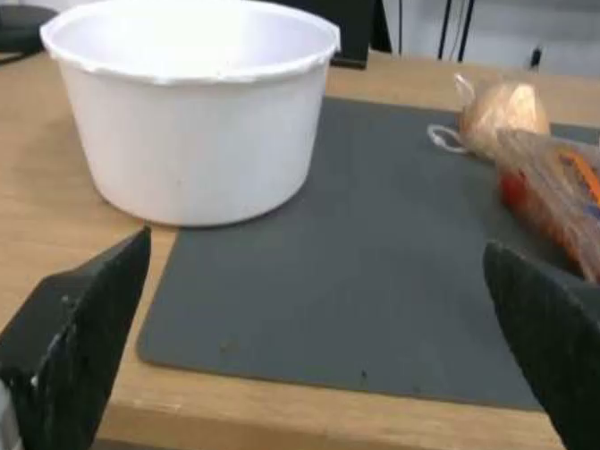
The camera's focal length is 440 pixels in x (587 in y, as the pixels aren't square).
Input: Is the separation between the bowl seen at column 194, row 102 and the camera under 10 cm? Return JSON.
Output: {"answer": false}
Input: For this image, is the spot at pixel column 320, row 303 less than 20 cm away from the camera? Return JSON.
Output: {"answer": false}
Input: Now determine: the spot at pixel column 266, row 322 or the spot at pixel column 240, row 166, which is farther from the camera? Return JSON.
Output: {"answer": "spot at pixel column 240, row 166"}
